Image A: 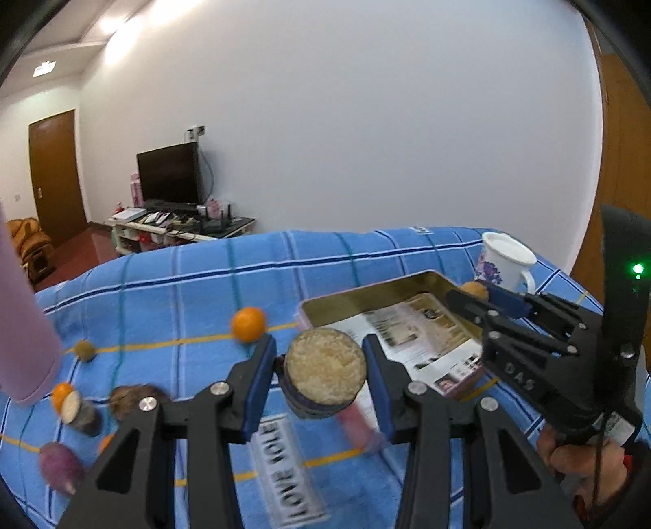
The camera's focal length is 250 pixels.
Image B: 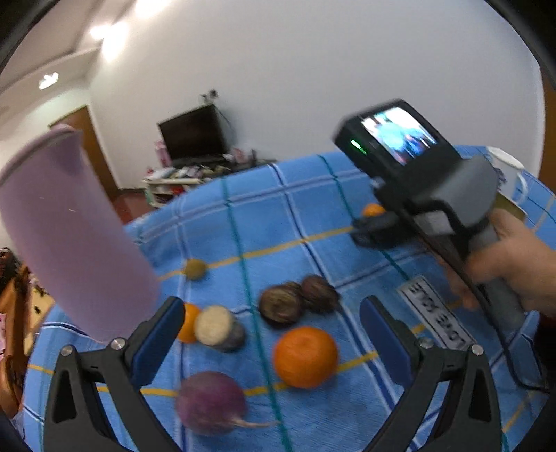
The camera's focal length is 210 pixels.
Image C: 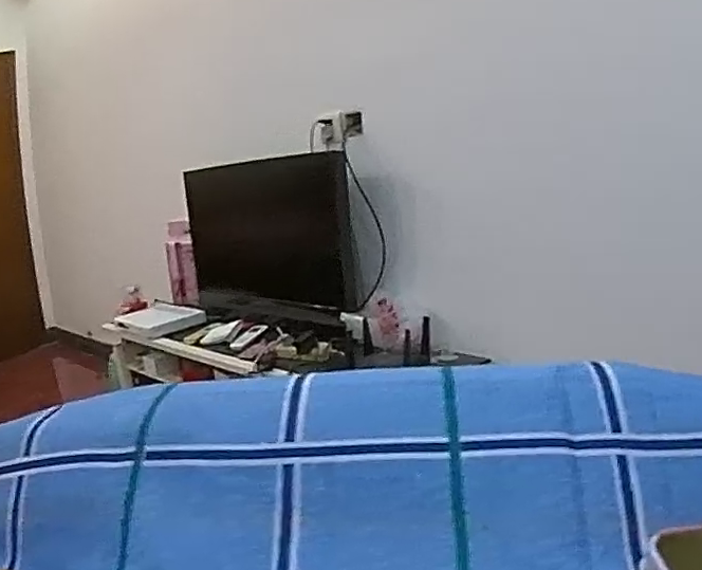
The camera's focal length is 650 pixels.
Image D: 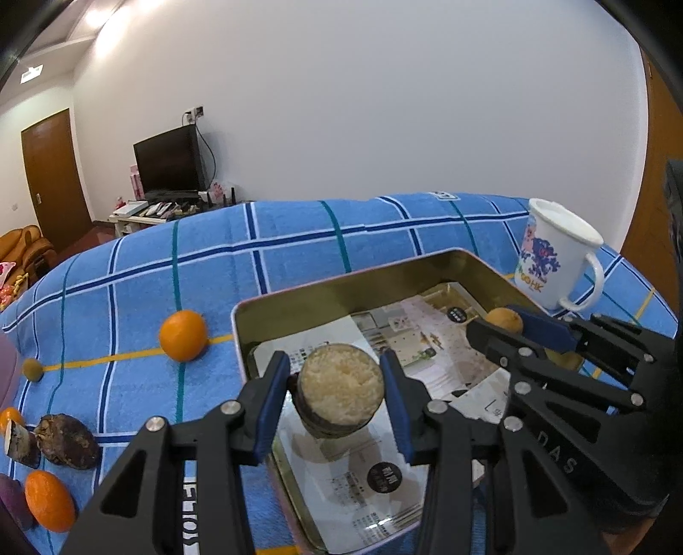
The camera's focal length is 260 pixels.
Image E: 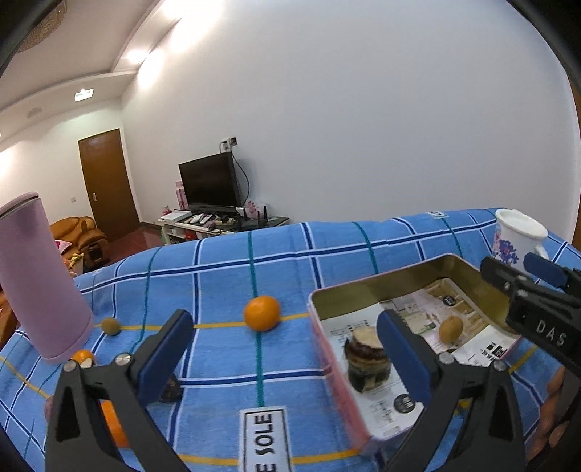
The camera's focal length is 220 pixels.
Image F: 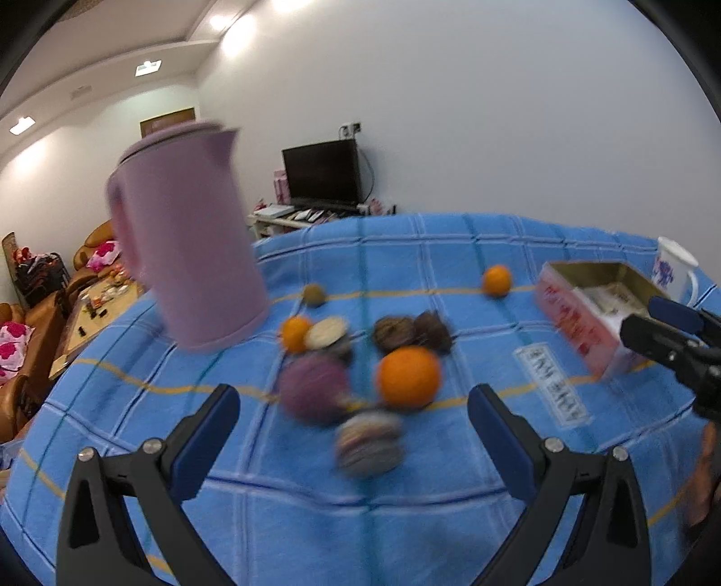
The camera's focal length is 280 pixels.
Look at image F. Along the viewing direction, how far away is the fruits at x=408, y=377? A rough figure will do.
175 millimeters.
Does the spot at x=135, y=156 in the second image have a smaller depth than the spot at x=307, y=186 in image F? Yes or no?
No.
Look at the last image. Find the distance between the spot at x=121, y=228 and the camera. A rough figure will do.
217 millimeters.
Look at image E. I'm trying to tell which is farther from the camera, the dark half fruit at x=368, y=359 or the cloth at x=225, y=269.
The cloth.
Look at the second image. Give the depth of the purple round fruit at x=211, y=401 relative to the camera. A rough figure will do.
95 millimeters.
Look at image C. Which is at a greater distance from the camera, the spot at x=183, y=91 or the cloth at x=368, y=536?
The spot at x=183, y=91.
